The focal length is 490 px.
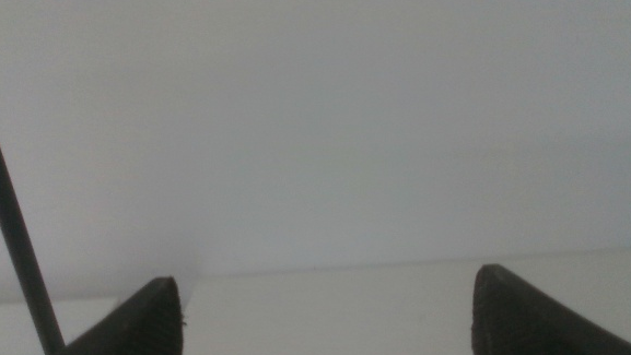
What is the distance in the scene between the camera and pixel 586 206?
66.1 cm

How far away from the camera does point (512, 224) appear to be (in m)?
0.673

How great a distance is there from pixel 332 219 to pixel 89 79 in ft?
1.141

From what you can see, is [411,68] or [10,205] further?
[411,68]

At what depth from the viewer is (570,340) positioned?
8.1 cm

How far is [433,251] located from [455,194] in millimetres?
90

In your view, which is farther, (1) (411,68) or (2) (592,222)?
(2) (592,222)

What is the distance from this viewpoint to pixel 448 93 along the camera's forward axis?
60.1 centimetres

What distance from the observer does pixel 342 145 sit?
627 mm

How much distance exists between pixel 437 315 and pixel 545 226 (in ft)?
0.691

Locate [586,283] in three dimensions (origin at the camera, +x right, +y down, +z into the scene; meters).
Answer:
(0.338, 0.133, 0.617)

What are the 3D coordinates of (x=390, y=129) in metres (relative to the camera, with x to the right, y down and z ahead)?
(0.094, -0.060, 0.619)

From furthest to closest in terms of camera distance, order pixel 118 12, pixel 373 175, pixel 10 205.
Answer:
pixel 373 175 > pixel 118 12 > pixel 10 205

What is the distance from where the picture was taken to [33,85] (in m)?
0.594

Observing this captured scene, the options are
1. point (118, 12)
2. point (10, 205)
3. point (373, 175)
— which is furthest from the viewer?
point (373, 175)

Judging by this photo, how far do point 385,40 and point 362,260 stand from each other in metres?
0.302

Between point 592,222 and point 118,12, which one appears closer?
point 118,12

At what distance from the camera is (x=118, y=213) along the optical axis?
0.664 m

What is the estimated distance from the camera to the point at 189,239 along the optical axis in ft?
2.239

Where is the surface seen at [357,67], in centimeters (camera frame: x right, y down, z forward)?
(4.9, -13.1, 58.7)

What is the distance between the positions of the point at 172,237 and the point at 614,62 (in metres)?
0.599

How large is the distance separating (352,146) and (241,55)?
176 mm

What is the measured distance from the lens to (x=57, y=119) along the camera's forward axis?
61.1 cm
